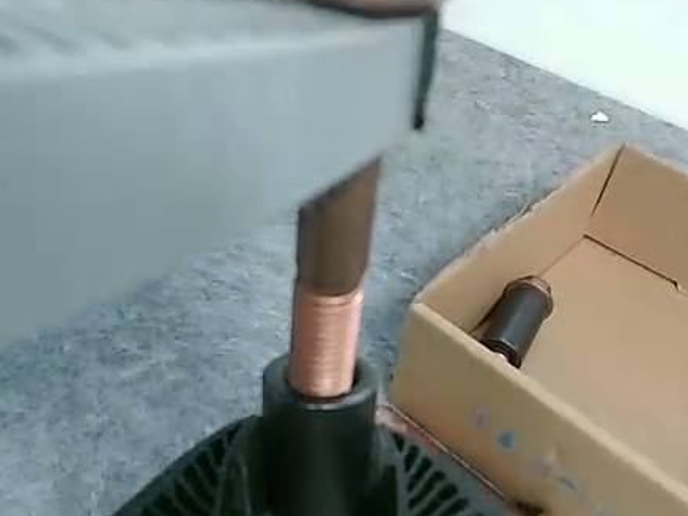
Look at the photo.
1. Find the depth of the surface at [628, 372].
28.1 cm.
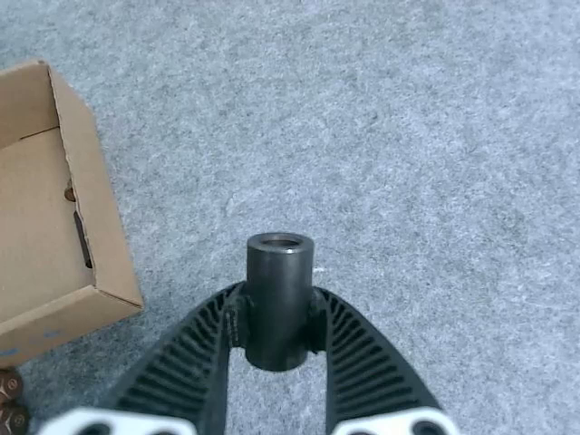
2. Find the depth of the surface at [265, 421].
20.8 cm.
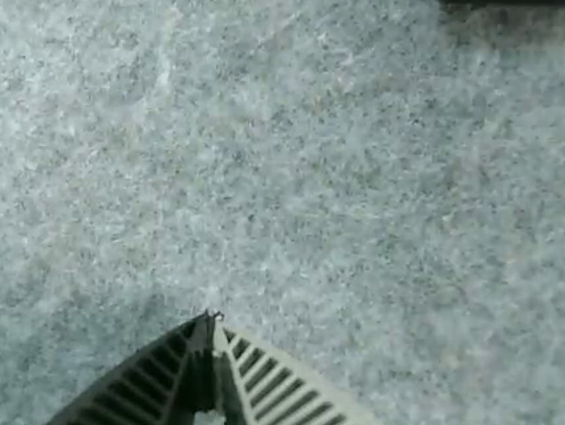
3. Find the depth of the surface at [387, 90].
14.7 cm.
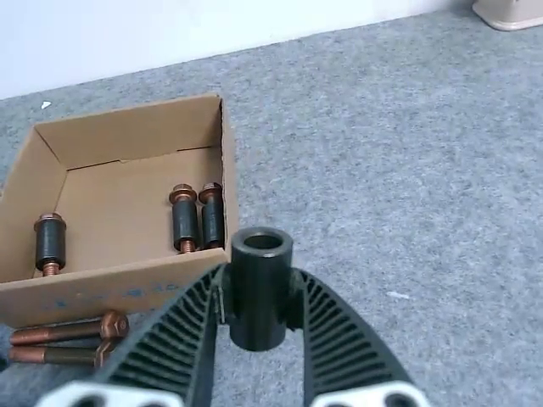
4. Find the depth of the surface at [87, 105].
41.0 cm.
